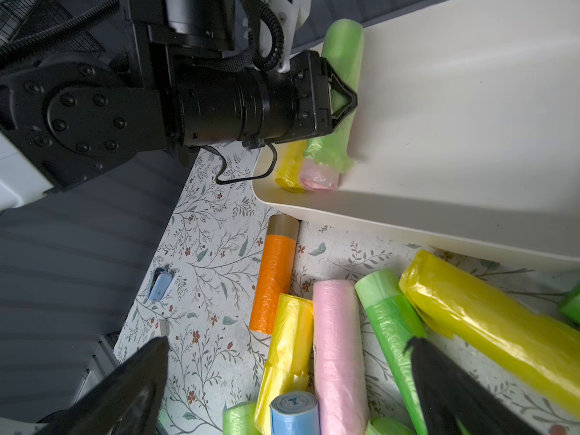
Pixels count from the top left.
Which vertical direction in the image takes the gripper toward the light green roll at (344, 40), down or up?
=> up
Does the light green roll at (344, 40) lie farther from the camera than the yellow roll at (519, 331), or closer to it?
=> farther
Down or up in the picture: which way must the light green roll at (344, 40) go to end up at the pink roll at (339, 368)?
=> down
Moving left or right — which one takes the gripper toward the pink roll at (339, 368)?
=> right
